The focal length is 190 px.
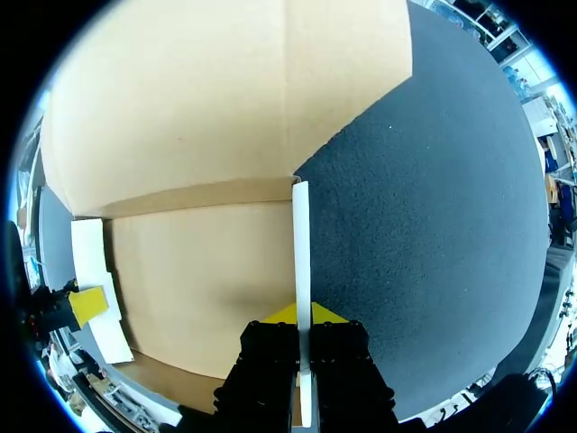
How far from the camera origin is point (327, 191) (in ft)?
0.34

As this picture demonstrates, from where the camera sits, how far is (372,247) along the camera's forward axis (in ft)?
0.34

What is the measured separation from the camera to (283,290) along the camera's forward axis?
9.9cm

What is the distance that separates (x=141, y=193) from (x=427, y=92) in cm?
23.5

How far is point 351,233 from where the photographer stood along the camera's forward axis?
104mm

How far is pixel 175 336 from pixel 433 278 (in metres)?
0.19

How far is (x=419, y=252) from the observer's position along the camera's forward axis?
0.11 m

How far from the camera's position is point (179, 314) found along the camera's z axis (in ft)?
0.33

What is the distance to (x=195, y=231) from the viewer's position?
97 millimetres

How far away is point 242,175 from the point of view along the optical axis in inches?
3.87

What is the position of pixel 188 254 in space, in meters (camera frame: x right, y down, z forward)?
(-0.067, 0.014, 0.097)

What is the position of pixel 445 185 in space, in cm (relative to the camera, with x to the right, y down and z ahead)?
(10.2, -3.3, 10.4)

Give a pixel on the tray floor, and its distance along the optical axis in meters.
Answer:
(199, 279), 0.097 meters

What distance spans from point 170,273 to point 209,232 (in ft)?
0.14

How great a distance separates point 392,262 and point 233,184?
103 mm
